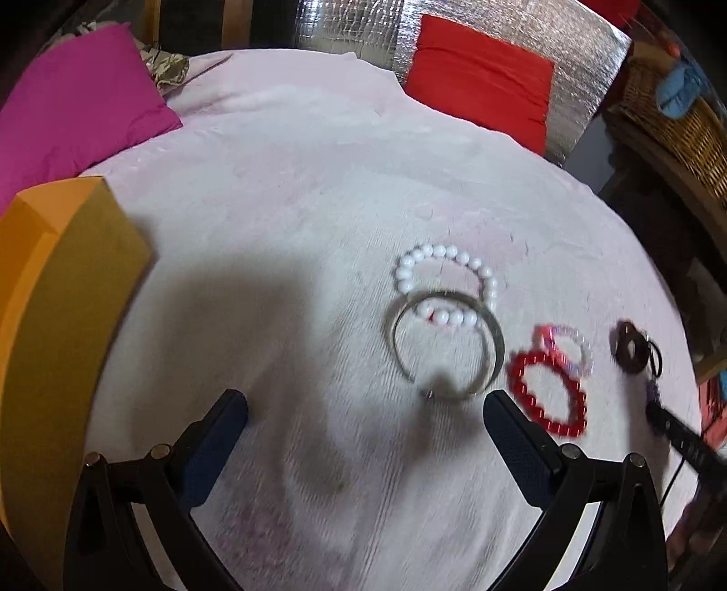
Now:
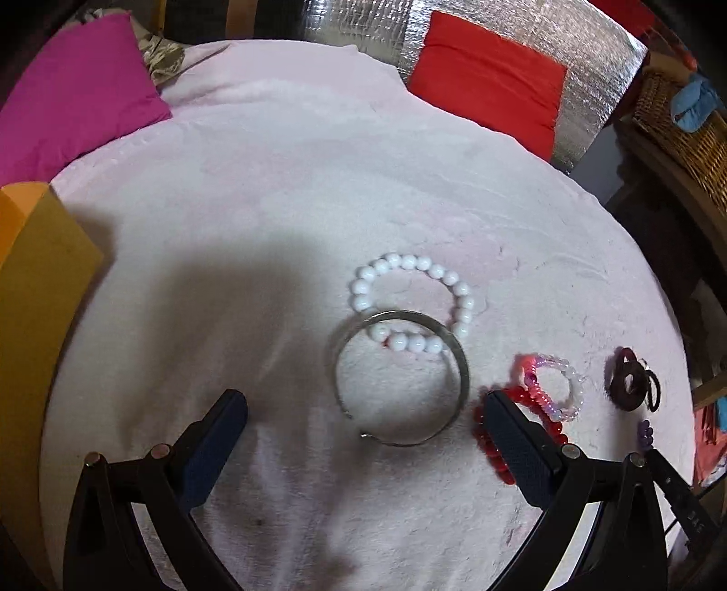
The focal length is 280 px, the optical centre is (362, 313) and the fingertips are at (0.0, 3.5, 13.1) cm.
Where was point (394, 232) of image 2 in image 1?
[422, 226]
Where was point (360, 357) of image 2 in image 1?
[411, 331]
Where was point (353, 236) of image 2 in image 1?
[388, 230]
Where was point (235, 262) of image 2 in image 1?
[281, 256]
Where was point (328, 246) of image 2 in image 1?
[367, 240]
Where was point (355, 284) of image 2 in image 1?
[398, 271]
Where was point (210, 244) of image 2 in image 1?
[256, 239]
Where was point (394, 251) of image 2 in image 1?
[425, 242]
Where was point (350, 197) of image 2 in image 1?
[377, 196]
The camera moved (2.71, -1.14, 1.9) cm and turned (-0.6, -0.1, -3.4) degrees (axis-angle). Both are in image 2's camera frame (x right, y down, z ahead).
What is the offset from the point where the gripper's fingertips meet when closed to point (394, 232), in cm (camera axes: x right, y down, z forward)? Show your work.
Match in image 1: (422, 226)
Lens distortion: too large to triangulate
Depth by eye ≈ 17.6 cm
Right of the camera = (x - centre x) · depth / focal length = (394 - 362) · 17.6 / 280 = 2.0 cm
Down from the camera = (y - centre y) · depth / focal length = (232 - 313) · 17.6 / 280 = -5.1 cm
Offset = (right, down, depth) - fingertips = (2.0, -5.1, 17.6) - (0.0, 3.5, 13.1) = (2.0, -8.6, 4.5) cm
Between the fingers? no
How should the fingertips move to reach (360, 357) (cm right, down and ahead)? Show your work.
Match in image 1: (411, 331)
Lens distortion: small
With the camera's turn undone = (411, 331) rotated by (0.6, 0.1, 3.4) degrees = (410, 331)
Shift in x = 410 - 360 = 50 px
Pixels from centre = 410 - 362 = 48 px
Depth = (focal length · move right - pixels from centre · move ahead) / shift = (280 · 2.71 - 48 · 1.9) / 50 = (758.8 - 91.2) / 50 = 667.6 / 50 = 13.4 cm
Right of the camera = (x - centre x) · depth / focal length = (360 - 362) · 13.4 / 280 = -0.1 cm
Down from the camera = (y - centre y) · depth / focal length = (357 - 313) · 13.4 / 280 = 2.1 cm
Offset = (right, down, depth) - fingertips = (-0.1, 2.1, 13.4) - (0.0, 3.5, 13.1) = (-0.1, -1.4, 0.3) cm
Between the fingers? maybe
